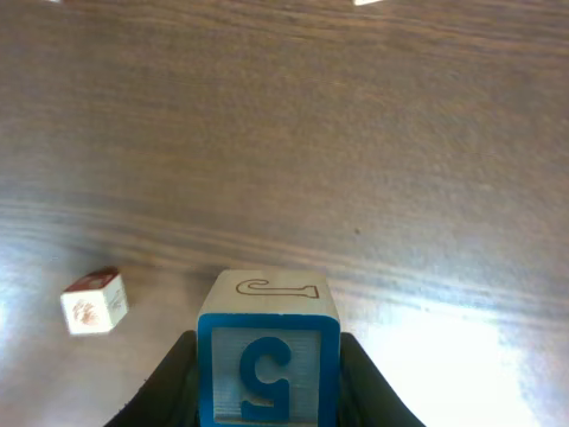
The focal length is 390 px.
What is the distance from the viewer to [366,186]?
0.259 m

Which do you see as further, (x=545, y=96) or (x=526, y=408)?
(x=526, y=408)

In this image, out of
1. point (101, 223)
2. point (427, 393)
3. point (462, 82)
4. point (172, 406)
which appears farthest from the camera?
point (427, 393)

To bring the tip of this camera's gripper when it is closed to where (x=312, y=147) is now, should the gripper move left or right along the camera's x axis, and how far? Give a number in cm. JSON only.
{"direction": "right", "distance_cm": 2.3}

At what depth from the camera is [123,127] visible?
25.3 centimetres

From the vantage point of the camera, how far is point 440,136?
0.824ft

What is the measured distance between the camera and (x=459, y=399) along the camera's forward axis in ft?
0.966

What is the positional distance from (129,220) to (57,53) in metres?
0.119

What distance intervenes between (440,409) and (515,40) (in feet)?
0.858

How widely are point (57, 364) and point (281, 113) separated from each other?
0.262 metres

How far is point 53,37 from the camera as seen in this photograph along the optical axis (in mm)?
241

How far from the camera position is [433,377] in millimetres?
291

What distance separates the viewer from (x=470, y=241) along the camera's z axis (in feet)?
0.874

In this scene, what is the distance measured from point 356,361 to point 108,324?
8.90 inches

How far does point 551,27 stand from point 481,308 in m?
0.184

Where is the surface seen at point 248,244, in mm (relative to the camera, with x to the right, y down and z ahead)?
(-26, 22, 270)

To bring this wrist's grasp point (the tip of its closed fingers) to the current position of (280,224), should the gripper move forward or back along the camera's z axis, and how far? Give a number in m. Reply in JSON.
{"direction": "forward", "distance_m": 0.172}

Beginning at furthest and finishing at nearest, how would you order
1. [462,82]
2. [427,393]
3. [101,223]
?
[427,393], [101,223], [462,82]

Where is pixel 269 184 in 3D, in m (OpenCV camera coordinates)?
(-0.010, -0.020, 0.260)

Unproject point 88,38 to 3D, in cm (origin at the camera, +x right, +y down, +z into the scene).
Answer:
(-12.7, -11.3, 24.1)

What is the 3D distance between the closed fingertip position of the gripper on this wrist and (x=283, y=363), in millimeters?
13

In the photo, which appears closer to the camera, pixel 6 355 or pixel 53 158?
pixel 53 158

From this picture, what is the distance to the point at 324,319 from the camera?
0.267ft

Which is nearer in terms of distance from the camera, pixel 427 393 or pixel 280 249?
pixel 280 249

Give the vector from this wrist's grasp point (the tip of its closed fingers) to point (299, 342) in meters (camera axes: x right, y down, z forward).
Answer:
(0.008, -0.007, -0.012)

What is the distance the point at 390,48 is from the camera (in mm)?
240

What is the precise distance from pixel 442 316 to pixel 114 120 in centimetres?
26.6
